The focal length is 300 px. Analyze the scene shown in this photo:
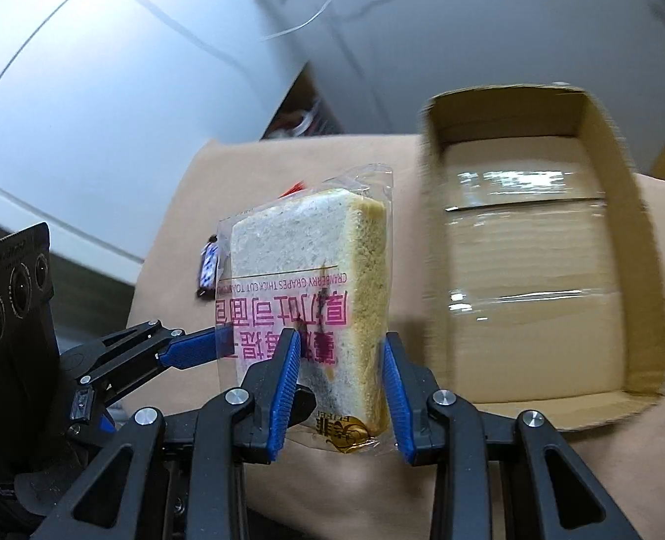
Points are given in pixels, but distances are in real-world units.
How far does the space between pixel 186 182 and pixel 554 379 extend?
524 mm

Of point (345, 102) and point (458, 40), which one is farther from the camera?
point (345, 102)

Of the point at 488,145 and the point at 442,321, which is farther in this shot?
the point at 488,145

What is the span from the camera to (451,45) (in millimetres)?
470

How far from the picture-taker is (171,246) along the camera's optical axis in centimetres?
39.4

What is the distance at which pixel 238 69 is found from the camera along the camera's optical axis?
50.1 cm

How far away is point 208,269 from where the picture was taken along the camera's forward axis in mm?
324

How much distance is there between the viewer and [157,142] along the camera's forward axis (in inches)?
16.01

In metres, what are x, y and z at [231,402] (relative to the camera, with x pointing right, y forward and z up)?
(-0.026, 0.071, -0.034)

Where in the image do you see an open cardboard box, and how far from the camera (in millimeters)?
(537,267), 201 millimeters

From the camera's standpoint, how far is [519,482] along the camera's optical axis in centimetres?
4.8

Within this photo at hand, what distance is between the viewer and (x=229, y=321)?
143 millimetres

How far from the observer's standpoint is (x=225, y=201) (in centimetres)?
37.3

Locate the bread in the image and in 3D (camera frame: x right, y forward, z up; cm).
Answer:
(315, 296), at (-0.7, 11.6, -1.0)

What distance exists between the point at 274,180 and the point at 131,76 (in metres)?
0.311

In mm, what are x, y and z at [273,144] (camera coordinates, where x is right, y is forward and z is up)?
(-78, 371, 164)

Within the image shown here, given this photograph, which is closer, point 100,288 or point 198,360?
point 198,360

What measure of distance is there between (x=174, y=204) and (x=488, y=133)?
1.450ft

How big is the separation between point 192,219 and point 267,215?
31.2cm
